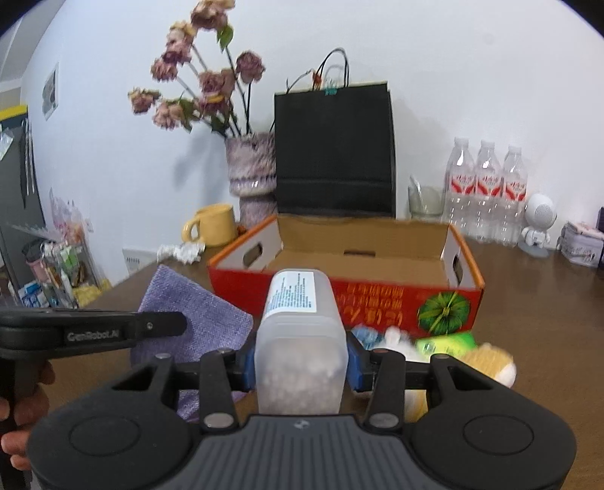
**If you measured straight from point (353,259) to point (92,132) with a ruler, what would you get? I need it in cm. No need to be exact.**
138 cm

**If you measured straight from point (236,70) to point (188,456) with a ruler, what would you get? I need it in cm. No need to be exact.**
62 cm

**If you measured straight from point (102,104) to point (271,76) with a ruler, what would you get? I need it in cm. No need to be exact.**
91 cm

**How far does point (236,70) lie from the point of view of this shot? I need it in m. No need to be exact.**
0.45 m

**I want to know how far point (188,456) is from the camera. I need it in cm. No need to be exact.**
4 cm

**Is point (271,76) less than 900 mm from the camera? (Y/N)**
Y

